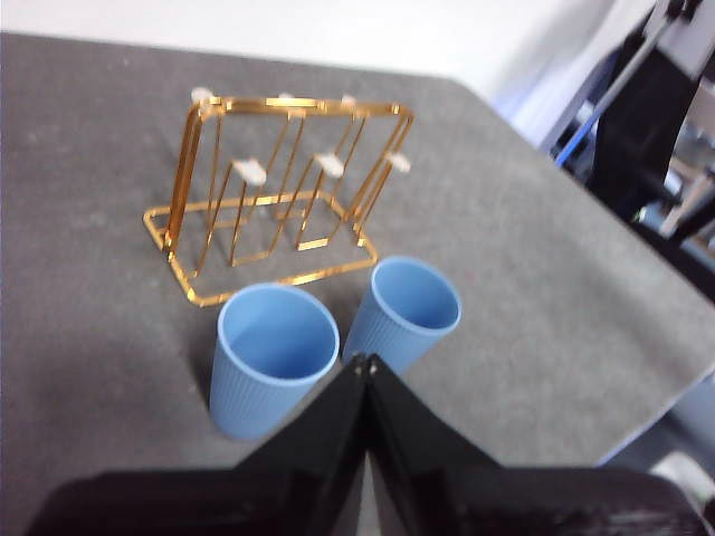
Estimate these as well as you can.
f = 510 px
need distance point <402, 151> to point <156, 388>
Measure in centimeters. Tell me briefly. The distance is about 56.7 centimeters.
Please report the distance between the lens and point <173, 42>. Measure in centimeters. Tell me briefly. Around 77.3 centimeters.
Determine whether point <507, 154> is positioned farther from the camera than point <156, 388>. Answer yes or no. yes
closer one? point <495, 429> / point <402, 151>
Tell me briefly. Point <495, 429> is nearer the lens.
How much distance separates the camera from point <340, 73>, in centimeters? Tell me briefly. It's about 94.8 centimeters away.
What's the camera's distance to point <294, 76>, in centimeters? Tell me briefly. Estimated at 86.3 centimeters.
Between point <294, 76> and point <495, 429>, how far is it, in centimeters? Tell me briefly. Straight line: 65.5 centimeters.
